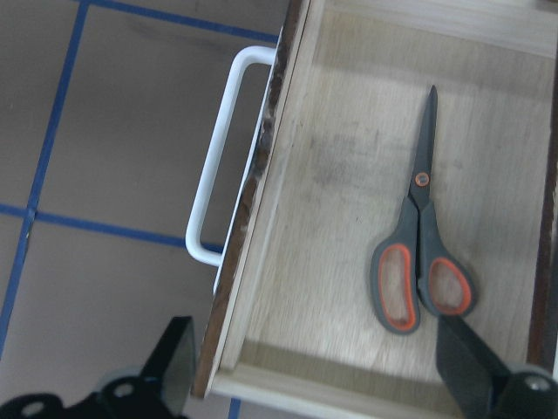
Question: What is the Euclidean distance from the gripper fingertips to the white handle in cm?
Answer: Approximately 22 cm.

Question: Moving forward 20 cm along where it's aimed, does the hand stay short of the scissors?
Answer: No.

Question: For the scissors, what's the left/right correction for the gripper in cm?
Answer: 9 cm right.

